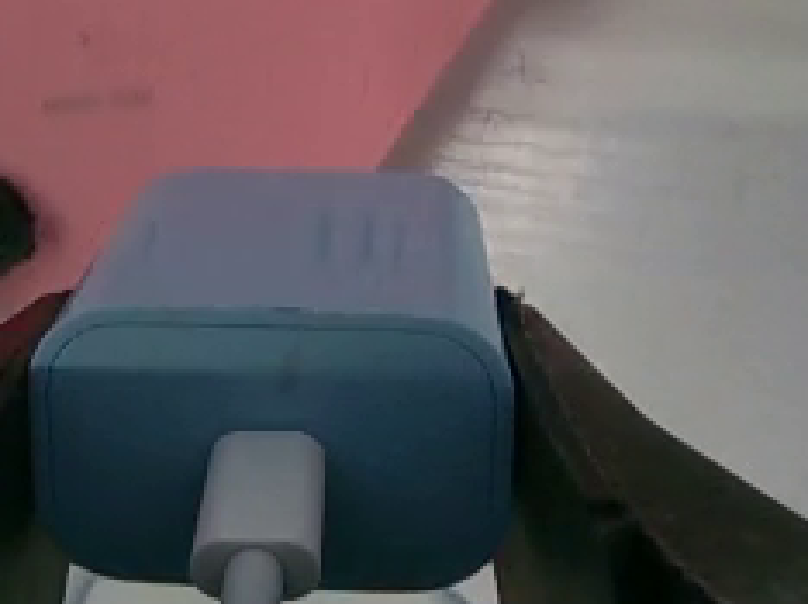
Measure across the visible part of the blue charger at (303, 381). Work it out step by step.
Physical size ≈ 4.1 cm
Opposite edges: (32, 381), (509, 381)
Size in the image = 509 - 32 = 477 px
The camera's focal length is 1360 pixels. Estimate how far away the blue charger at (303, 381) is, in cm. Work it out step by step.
Distance from the camera = focal length · physical size / size in the image = 1360 · 4.1 / 477 = 11.7 cm
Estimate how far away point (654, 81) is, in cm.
21.8
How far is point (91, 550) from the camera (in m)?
0.120
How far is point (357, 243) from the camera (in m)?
0.132
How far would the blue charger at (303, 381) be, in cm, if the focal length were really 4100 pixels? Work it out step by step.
Distance from the camera = focal length · physical size / size in the image = 4100 · 4.1 / 477 = 35.2 cm
